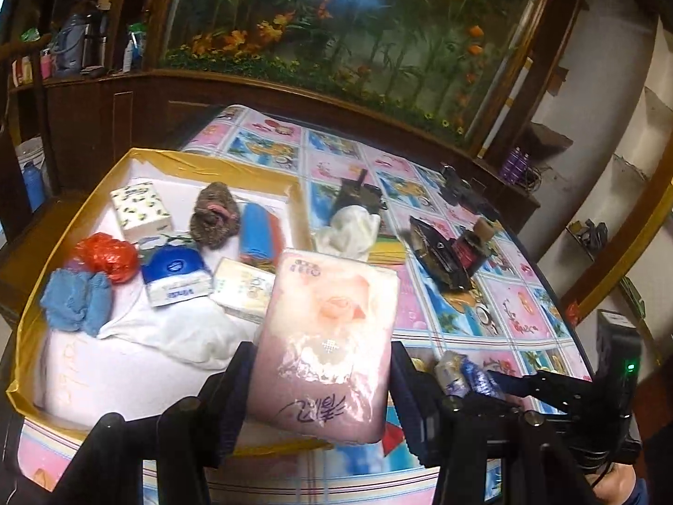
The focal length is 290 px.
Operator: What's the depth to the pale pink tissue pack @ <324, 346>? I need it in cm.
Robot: ~10.4 cm
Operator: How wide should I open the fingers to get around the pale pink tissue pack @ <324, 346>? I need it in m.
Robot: ~0.051 m
